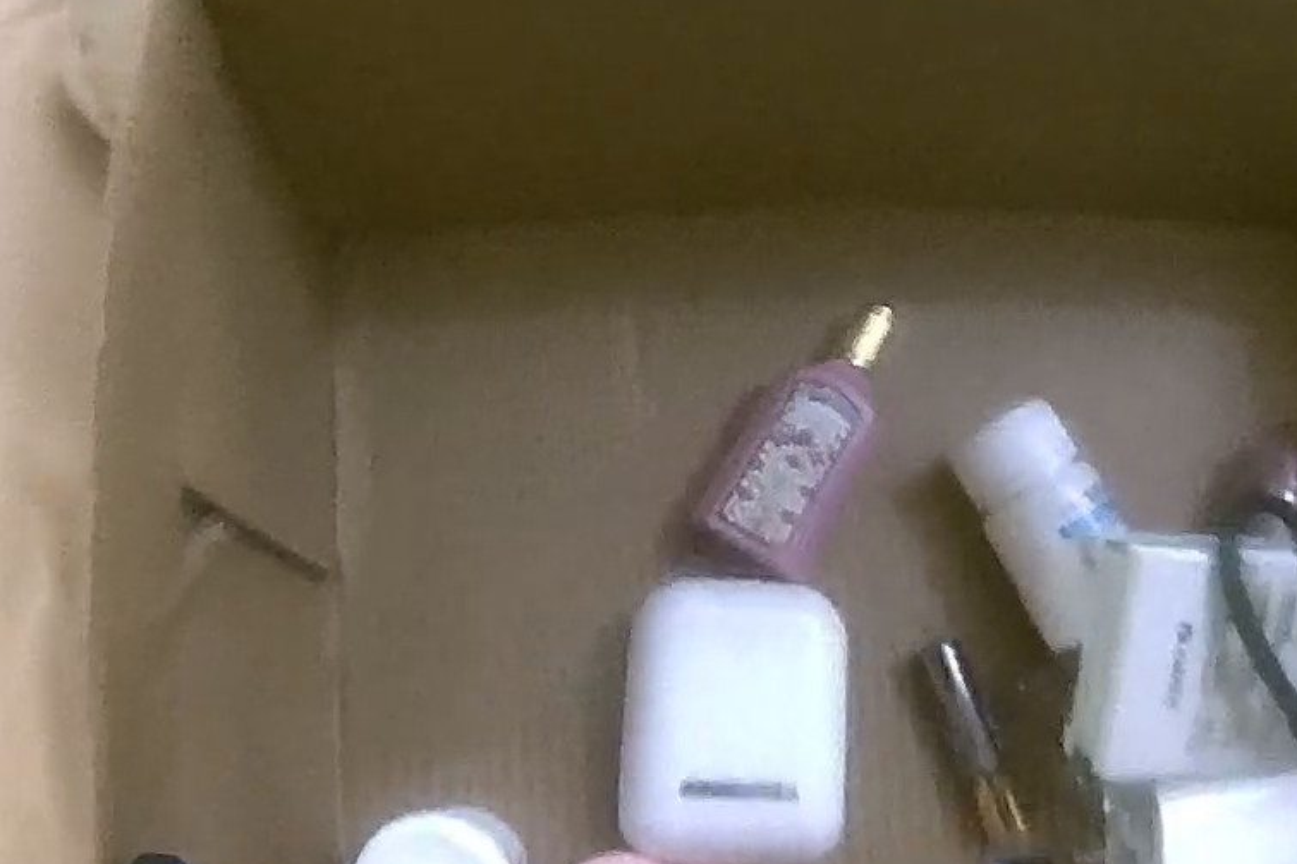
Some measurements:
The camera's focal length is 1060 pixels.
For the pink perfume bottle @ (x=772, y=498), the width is 0.025m.
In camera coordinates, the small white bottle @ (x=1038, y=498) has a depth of 0.193m.
